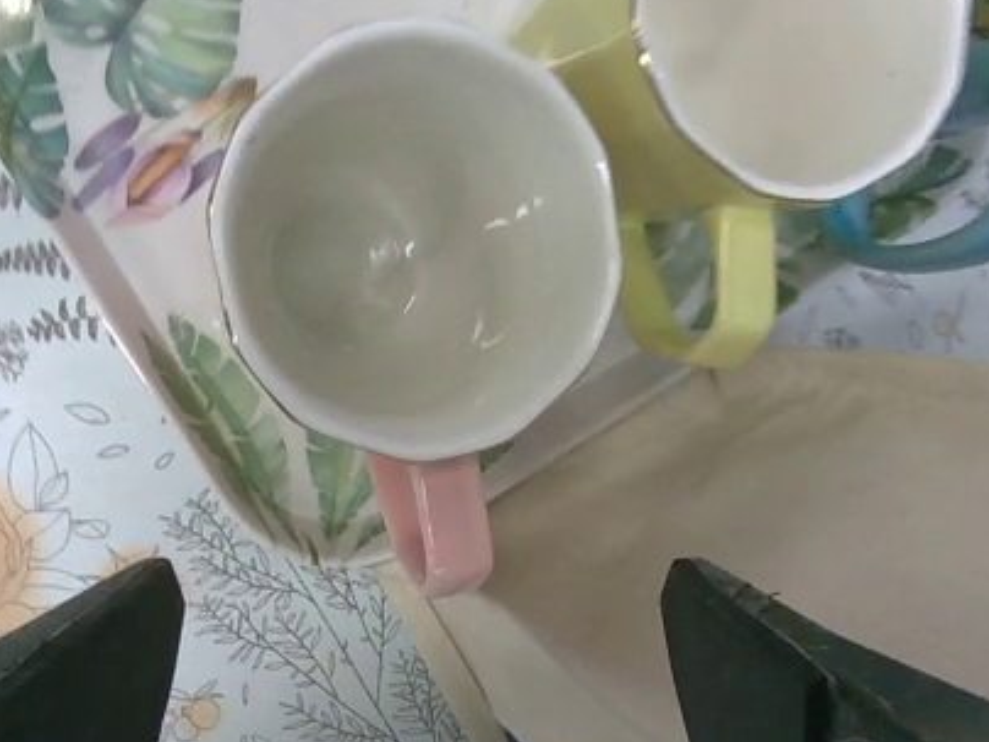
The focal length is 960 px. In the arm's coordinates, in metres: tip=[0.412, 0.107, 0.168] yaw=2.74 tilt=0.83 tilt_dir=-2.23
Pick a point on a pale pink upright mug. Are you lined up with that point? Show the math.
Pale pink upright mug: pixel (417, 233)
Going straight down, the gripper lands at: (285, 492)
Gap right in the image ≈ 0.038 m
Gap up in the image ≈ 0.078 m
Image right, in the arm's axes = (cos(yaw), sin(yaw)) = (cos(2.74), sin(2.74)) = (-0.920, 0.391)
Image up, in the arm's axes = (-sin(yaw), cos(yaw)) = (-0.391, -0.920)
Move = gap right × image right + gap up × image up = 0.038 × (-0.920, 0.391) + 0.078 × (-0.391, -0.920) = (-0.065, -0.057) m
Target = tip + move = (0.412, 0.107) + (-0.065, -0.057) = (0.347, 0.050) m
Distance to move = √((-0.065)² + (-0.057)²) = 0.086 m
Lined up (within 0.02 m)? 0.086 ≥ 0.02, so no
